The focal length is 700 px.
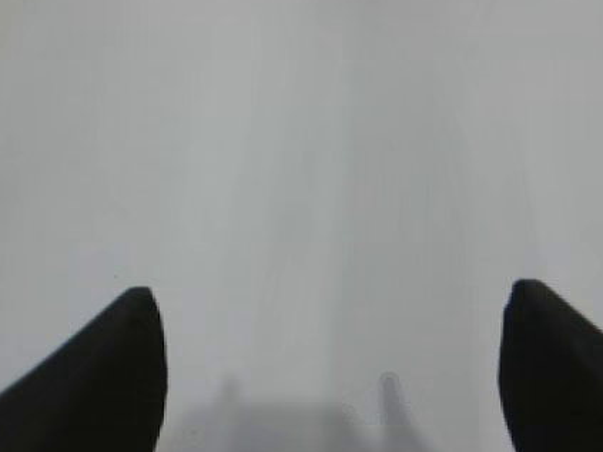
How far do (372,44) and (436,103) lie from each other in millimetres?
56

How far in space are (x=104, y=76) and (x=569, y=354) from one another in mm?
347

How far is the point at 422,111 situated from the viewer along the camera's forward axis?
14.64 inches

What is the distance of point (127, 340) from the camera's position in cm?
10.2

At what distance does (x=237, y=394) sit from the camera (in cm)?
29.3

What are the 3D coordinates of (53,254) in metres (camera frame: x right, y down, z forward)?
(-0.113, 0.013, 0.330)

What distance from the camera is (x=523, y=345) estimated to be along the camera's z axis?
0.107m

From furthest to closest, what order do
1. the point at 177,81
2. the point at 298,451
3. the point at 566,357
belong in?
the point at 177,81, the point at 298,451, the point at 566,357

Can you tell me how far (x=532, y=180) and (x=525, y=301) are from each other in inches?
10.04

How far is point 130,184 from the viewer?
35.0cm

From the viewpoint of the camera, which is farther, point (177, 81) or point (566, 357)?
point (177, 81)

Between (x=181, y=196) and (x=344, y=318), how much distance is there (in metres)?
0.102

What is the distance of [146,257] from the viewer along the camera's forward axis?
12.92 inches

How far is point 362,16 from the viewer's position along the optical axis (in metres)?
0.414

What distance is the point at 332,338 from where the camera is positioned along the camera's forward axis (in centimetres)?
30.4

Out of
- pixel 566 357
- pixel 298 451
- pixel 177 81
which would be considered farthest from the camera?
pixel 177 81

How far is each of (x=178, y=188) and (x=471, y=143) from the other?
0.151m

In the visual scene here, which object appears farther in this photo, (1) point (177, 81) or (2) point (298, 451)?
(1) point (177, 81)

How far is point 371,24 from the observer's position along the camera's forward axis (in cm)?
40.9

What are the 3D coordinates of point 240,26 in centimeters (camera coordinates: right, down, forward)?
(-3.6, -11.7, 41.0)

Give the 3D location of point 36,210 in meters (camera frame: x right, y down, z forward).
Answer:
(-0.126, -0.008, 0.343)

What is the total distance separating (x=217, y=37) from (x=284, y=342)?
0.193 metres
